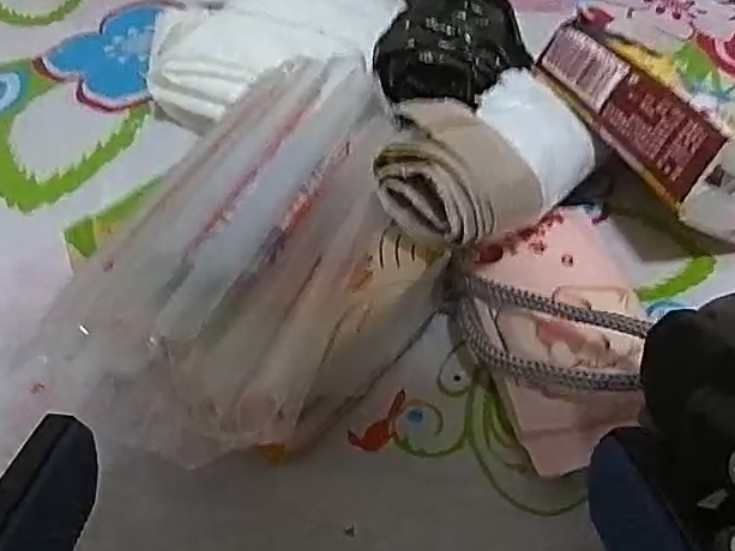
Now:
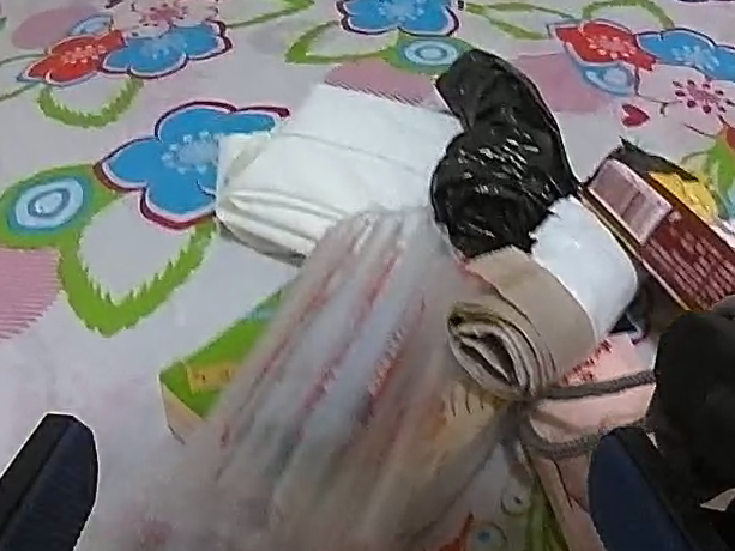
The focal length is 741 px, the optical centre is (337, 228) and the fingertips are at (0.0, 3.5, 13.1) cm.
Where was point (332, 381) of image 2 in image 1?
[233, 212]
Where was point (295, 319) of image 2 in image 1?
[202, 160]
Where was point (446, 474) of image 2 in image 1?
[371, 335]
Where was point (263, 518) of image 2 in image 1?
[144, 356]
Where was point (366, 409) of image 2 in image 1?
[274, 244]
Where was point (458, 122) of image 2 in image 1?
[406, 2]
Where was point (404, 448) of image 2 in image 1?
[319, 295]
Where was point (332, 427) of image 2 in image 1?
[232, 259]
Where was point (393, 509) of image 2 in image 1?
[305, 361]
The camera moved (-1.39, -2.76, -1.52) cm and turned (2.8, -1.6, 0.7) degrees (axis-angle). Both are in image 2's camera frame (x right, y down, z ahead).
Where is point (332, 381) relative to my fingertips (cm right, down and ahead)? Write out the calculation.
Same point in image 1: (233, 212)
Lens distortion: small
Without the rotation = (233, 212) rotated by (-2.8, 1.6, -0.7) degrees = (254, 249)
Shift in y = 249 - 381 = -132 px
Pixels from centre = 249 - 228 = 21 px
Depth = (focal length · move down - pixels from centre · move ahead) / shift = (741 · (-2.76) - 21 · (-1.52)) / (-132) = (-2045.16 - (-31.92)) / (-132) = -2013.24 / (-132) = 15.3 cm
Right of the camera = (x - centre x) · depth / focal length = (332 - 337) · 15.3 / 741 = -0.1 cm
Down from the camera = (y - centre y) · depth / focal length = (381 - 228) · 15.3 / 741 = 3.2 cm
From the fingertips = (right, down, depth) - fingertips = (-0.1, 3.2, 15.3) - (0.0, 3.5, 13.1) = (-0.1, -0.3, 2.2) cm
Between the fingers? no
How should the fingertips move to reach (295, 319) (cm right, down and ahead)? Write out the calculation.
Same point in image 1: (202, 160)
Lens distortion: small
Without the rotation = (202, 160) rotated by (-2.8, 1.6, -0.7) degrees = (223, 198)
Shift in y = 198 - 319 = -121 px
Pixels from centre = 198 - 228 = -30 px
Depth = (focal length · move down - pixels from centre · move ahead) / shift = (741 · (-2.76) - (-30) · (-1.52)) / (-121) = (-2045.16 - 45.6) / (-121) = -2090.76 / (-121) = 17.3 cm
Right of the camera = (x - centre x) · depth / focal length = (295 - 337) · 17.3 / 741 = -1.0 cm
Down from the camera = (y - centre y) · depth / focal length = (319 - 228) · 17.3 / 741 = 2.1 cm
From the fingertips = (right, down, depth) - fingertips = (-1.0, 2.1, 17.3) - (0.0, 3.5, 13.1) = (-1.0, -1.4, 4.2) cm
Between the fingers? no
